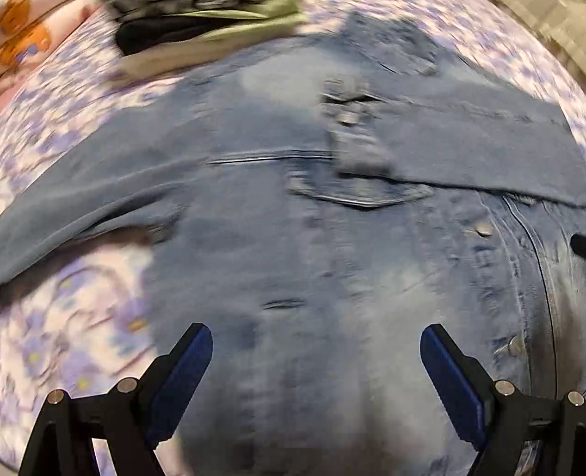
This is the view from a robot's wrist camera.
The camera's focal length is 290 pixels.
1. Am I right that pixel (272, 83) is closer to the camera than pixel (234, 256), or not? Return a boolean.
false
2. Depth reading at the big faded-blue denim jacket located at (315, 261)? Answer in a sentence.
I'd say 205mm.
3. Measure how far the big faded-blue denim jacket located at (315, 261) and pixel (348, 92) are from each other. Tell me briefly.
Close to 188mm.
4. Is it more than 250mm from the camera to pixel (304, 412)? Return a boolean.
false
